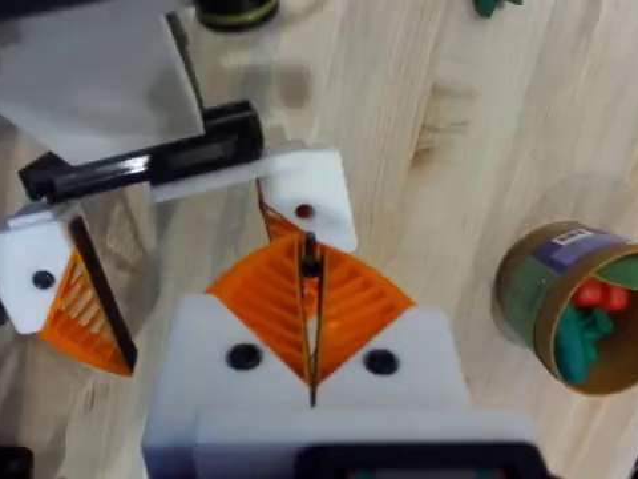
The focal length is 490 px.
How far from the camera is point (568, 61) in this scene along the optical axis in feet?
1.461

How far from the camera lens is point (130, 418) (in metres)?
0.449

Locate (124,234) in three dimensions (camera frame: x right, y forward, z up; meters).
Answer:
(-0.162, 0.396, 0.004)

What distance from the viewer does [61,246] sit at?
0.221m

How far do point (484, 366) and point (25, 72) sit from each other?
51.2 cm

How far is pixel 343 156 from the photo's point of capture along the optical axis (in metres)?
0.421

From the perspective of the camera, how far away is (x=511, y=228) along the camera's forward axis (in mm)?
485

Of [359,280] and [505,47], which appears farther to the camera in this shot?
[505,47]

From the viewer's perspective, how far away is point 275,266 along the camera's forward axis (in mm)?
177

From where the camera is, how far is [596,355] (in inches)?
17.47

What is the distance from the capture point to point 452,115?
1.422 ft

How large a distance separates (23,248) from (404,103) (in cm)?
31.5

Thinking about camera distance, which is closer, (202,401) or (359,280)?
(202,401)

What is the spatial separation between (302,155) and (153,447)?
5.32 inches

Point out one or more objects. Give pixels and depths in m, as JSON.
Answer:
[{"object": "white holder", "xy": [311, 200], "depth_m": 0.231}]

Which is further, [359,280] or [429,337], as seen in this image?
[359,280]

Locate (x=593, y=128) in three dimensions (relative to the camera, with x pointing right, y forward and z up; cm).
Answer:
(26.1, 47.3, 10.6)

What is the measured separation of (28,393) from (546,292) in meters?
0.459
